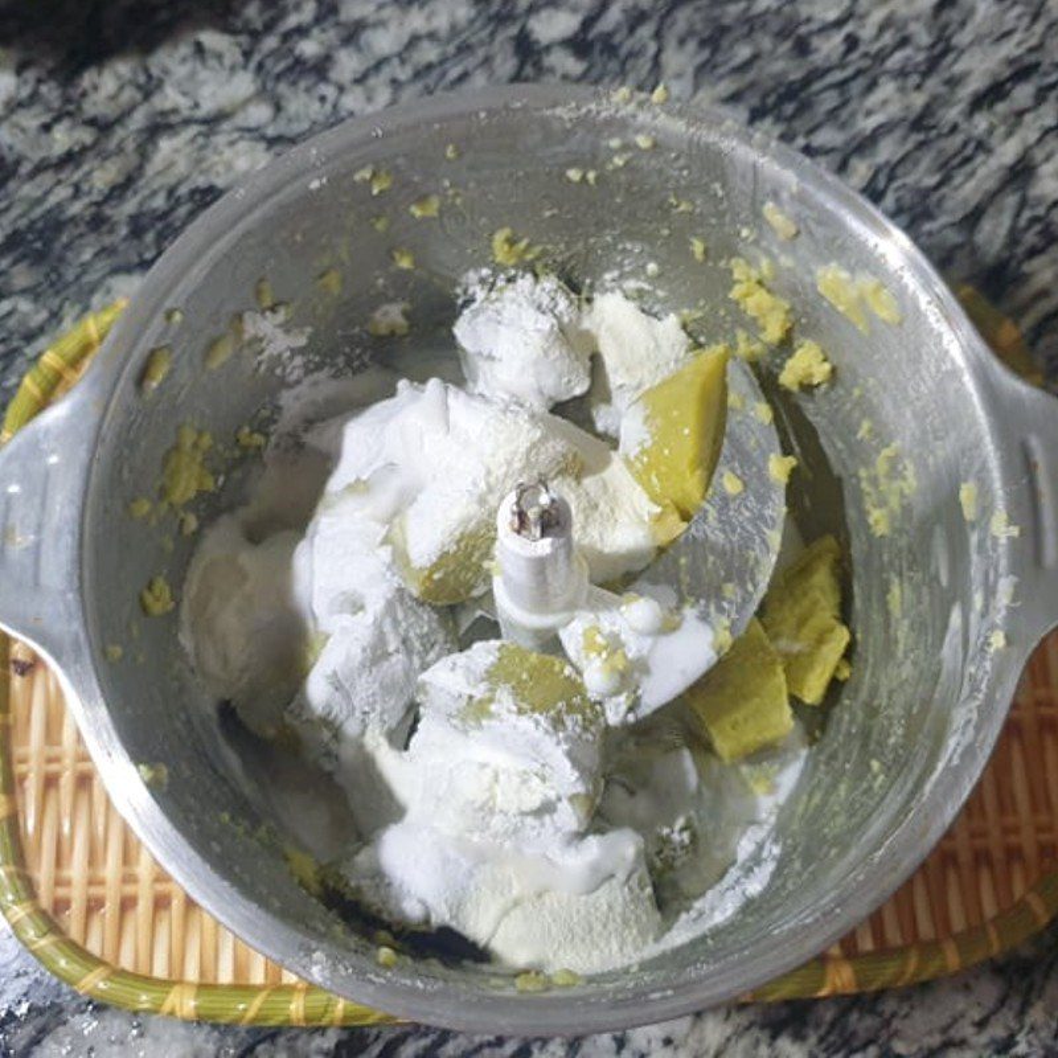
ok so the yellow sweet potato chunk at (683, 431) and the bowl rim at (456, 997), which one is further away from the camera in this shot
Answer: The yellow sweet potato chunk is the more distant one.
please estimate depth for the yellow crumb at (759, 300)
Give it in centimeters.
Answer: Maybe 43.4 centimeters.
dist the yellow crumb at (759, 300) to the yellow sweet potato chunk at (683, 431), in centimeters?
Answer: It's about 3.5 centimeters.
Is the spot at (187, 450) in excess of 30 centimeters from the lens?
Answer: yes
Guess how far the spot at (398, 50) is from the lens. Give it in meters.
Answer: About 0.504 meters.
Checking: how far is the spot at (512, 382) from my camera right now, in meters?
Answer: Roughly 0.444 meters from the viewpoint.
